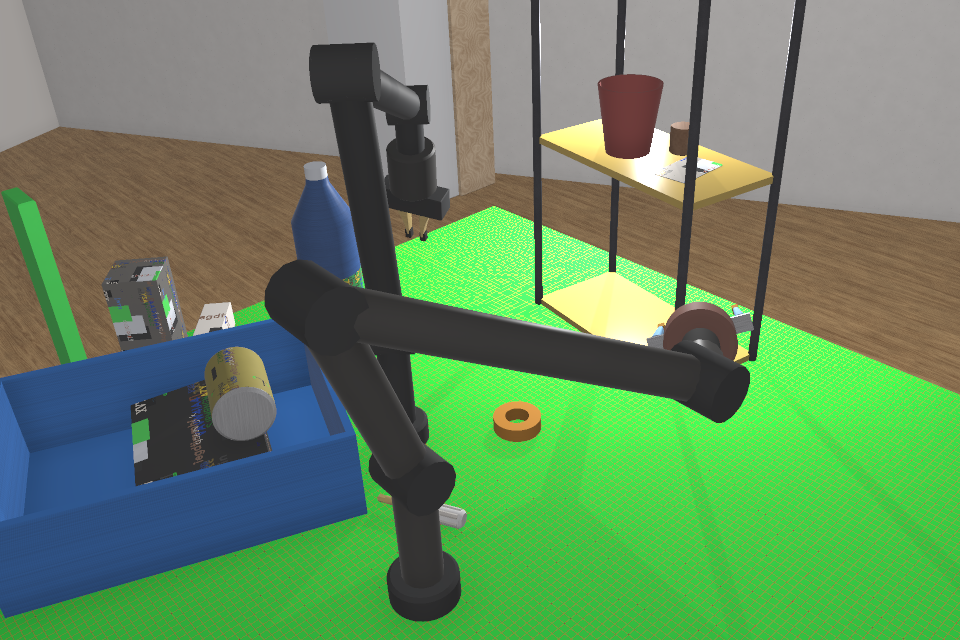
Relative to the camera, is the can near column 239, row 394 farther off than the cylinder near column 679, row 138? No.
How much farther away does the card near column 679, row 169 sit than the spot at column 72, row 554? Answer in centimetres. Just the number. 24.2
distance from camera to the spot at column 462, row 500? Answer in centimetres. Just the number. 107.1
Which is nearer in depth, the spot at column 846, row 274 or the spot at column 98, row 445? spot at column 98, row 445
